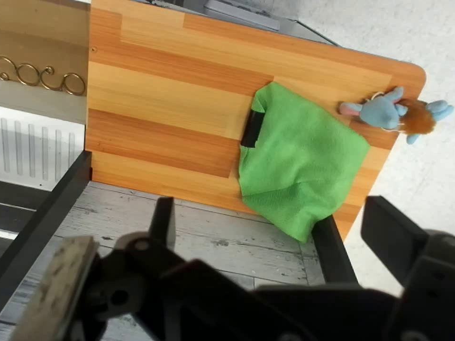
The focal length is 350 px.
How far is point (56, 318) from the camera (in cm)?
8.1
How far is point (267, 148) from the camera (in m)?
0.496
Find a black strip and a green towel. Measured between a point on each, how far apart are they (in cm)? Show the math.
Black strip: pixel (334, 262), depth ≈ 45.6 cm
Green towel: pixel (299, 168), depth ≈ 52.1 cm
Gap across the image ≈ 12.7 cm
Depth gap = 52.1 − 45.6 = 6.5 cm
Distance = √(gap across the image² + depth gap²) = √(12.7² + 6.5²) = 14.3 cm
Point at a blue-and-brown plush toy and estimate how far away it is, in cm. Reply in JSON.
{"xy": [410, 116], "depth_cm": 44.1}
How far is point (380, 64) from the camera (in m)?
0.443
